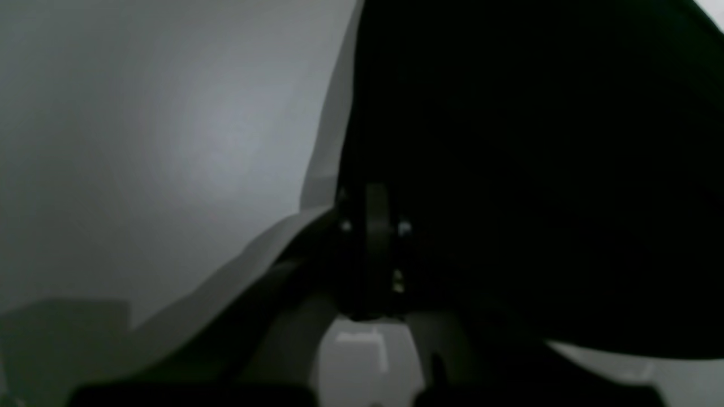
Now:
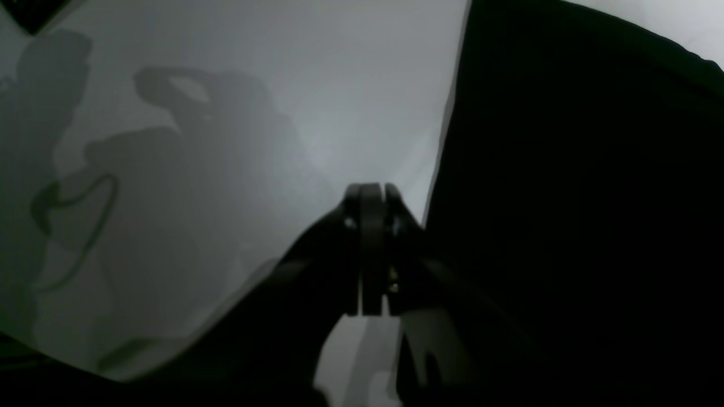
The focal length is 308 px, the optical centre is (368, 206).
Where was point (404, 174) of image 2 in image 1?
[260, 151]
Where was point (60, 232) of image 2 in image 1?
out of view
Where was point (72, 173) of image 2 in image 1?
out of view
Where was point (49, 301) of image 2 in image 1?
out of view
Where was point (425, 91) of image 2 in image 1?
[301, 20]
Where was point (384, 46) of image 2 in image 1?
out of view
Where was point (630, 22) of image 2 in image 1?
out of view
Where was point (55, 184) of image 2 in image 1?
out of view
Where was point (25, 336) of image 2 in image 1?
out of view
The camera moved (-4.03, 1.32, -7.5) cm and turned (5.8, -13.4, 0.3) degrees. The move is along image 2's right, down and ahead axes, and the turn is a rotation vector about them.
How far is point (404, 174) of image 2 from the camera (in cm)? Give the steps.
Same point in image 1: (260, 151)
Lens distortion: small
Corrected for the turn = (260, 151) rotated by (-5.8, 13.4, -0.3) degrees = (337, 185)
Shift in x = 337 - 404 = -67 px
Pixels from centre = 337 - 368 = -31 px
Depth = (focal length * move right - pixels from centre * move ahead) / shift = (308 * (-4.03) - (-31) * (-7.5)) / (-67) = (-1241.24 - 232.5) / (-67) = -1473.74 / (-67) = 22.0 cm
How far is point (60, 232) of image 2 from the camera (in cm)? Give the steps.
Same point in image 1: out of view, so can't triangulate
Estimated depth: about 20.4 cm
